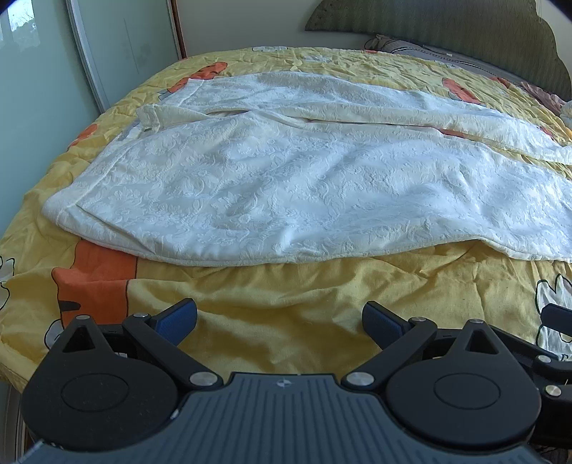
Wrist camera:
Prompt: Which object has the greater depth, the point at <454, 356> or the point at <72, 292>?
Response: point at <72, 292>

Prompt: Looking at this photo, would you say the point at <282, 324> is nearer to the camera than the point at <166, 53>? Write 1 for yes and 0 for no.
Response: 1

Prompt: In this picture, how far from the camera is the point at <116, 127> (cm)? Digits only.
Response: 34.9

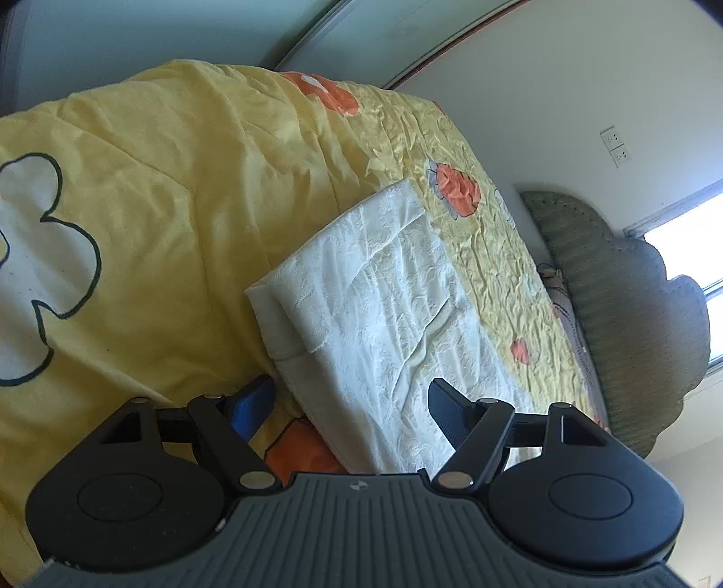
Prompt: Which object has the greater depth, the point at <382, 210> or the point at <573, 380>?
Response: point at <573, 380>

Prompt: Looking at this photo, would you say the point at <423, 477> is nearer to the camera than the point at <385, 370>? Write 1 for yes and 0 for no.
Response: 1

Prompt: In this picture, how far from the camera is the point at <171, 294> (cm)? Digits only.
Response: 12.5

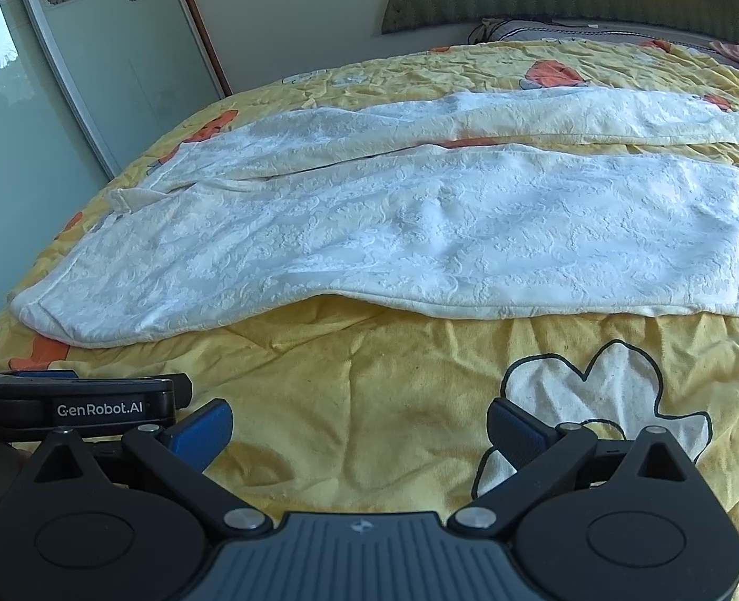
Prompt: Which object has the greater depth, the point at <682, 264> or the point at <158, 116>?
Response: point at <158, 116>

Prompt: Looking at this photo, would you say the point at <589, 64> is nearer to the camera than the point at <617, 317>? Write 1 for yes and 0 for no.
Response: 0

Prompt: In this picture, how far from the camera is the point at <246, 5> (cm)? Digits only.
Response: 123.2

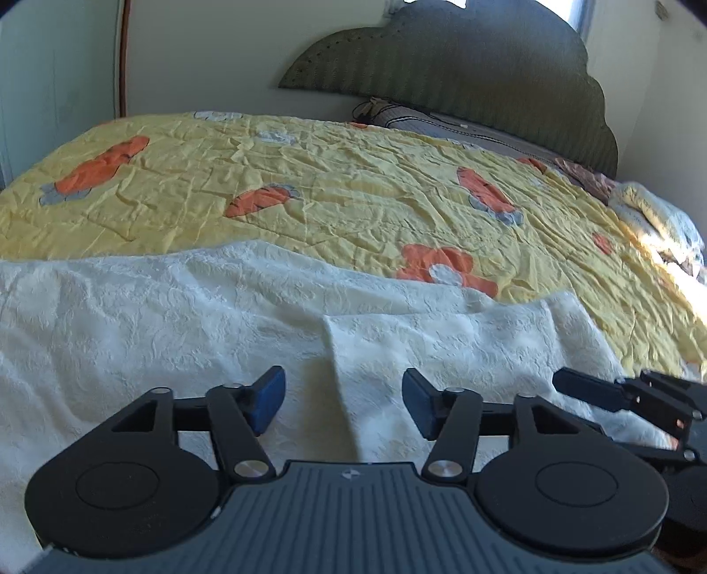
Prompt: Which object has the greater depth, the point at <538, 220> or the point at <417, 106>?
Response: point at <417, 106>

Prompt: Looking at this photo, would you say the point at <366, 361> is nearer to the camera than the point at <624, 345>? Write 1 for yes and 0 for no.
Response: 1

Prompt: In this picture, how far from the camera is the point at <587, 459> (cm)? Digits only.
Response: 5.3

